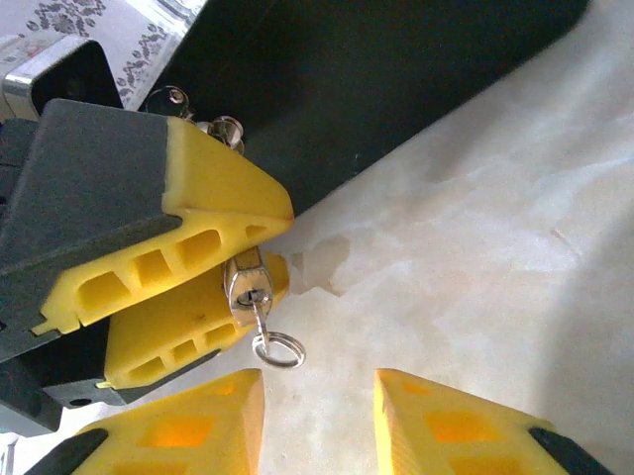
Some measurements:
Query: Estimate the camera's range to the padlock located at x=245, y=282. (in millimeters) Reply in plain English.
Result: The padlock located at x=245, y=282 appears at a camera distance of 107 millimeters.
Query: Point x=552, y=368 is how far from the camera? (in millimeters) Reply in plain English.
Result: Relative to the camera, point x=552, y=368 sits at a depth of 85 millimeters.
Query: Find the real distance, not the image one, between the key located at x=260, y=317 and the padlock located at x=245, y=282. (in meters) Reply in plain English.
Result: The real-world distance between the key located at x=260, y=317 and the padlock located at x=245, y=282 is approximately 0.014 meters.
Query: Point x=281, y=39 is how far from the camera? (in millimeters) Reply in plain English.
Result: Point x=281, y=39 is at a depth of 124 millimeters.
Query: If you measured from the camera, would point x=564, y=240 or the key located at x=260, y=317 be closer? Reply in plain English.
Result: For point x=564, y=240 versus the key located at x=260, y=317, closer to the camera is point x=564, y=240.
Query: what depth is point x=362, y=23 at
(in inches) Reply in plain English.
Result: Point x=362, y=23 lies at roughly 4.7 inches from the camera.
